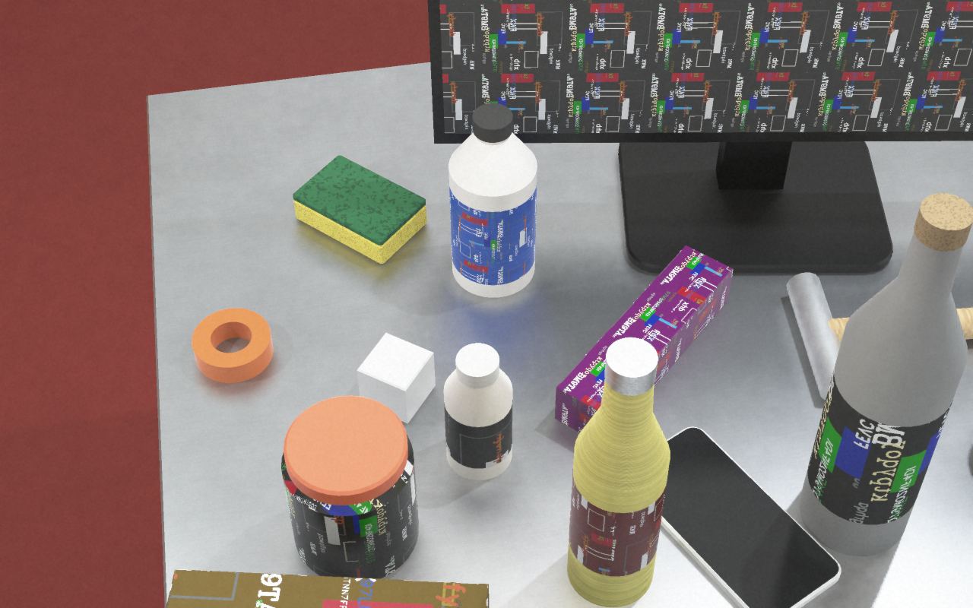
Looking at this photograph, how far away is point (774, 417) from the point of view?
111.4 cm

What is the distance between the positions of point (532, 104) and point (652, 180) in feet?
0.493

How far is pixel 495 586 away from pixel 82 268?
3.978ft

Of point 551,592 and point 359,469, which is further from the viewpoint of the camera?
point 551,592

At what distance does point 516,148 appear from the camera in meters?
1.114

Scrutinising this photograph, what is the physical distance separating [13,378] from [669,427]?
111.7 centimetres

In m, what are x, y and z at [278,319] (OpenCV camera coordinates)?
(-0.167, 0.012, 1.184)

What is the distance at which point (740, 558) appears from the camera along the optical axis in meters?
1.023

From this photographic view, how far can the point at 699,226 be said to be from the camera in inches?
48.67

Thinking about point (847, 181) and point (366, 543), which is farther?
point (847, 181)

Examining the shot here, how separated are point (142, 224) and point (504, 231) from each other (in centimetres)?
110.1

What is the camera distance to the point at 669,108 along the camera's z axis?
1184 millimetres

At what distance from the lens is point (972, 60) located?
114.8cm

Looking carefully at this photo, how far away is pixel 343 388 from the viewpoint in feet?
3.728

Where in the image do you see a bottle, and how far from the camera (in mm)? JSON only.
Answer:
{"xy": [890, 393], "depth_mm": 901}

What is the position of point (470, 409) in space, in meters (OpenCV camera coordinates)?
(-0.011, 0.073, 1.020)

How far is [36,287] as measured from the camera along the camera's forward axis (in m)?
2.038

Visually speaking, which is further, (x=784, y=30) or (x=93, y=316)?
(x=93, y=316)
